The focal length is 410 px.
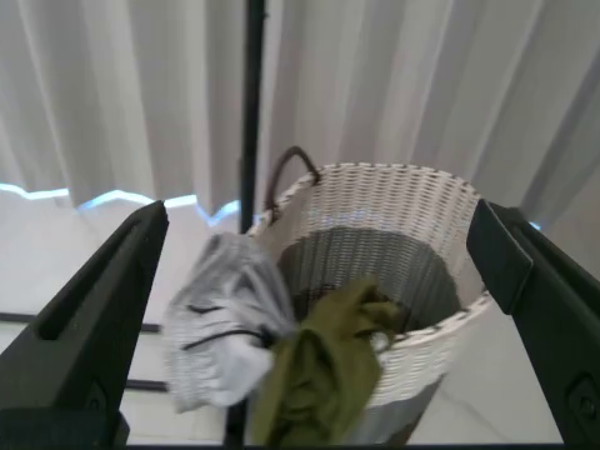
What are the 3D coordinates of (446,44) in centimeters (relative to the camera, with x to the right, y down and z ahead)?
(36.8, -45.5, 101.9)

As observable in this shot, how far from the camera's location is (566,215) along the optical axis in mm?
1150

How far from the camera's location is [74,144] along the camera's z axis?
116.2 cm

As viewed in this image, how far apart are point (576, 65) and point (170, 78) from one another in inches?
42.01

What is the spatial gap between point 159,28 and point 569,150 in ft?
3.90

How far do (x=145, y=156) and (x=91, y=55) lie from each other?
1.004ft

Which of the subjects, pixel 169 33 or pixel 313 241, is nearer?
pixel 313 241

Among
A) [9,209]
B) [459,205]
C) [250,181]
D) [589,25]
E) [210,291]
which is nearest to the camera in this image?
[210,291]

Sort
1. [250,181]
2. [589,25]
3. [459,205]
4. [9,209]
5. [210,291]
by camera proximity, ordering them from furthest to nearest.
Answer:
[9,209] > [589,25] > [459,205] > [250,181] > [210,291]

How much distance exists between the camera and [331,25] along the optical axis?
995 millimetres

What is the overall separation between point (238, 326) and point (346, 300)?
11.8 cm

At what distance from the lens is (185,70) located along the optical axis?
3.539 ft

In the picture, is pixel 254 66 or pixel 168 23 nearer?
pixel 254 66

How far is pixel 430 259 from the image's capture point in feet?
2.57

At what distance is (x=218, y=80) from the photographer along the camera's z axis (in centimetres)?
106.4

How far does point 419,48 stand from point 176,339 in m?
0.94

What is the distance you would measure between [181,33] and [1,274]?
2.488 ft

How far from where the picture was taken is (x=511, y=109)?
1122 mm

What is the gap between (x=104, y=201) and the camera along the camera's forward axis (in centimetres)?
125.5

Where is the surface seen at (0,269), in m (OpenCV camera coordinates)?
(-0.758, 0.112, 0.985)

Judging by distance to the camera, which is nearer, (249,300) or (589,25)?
(249,300)

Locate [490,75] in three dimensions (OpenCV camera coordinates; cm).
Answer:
(49.6, -39.1, 106.1)

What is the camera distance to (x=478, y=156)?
1.20m
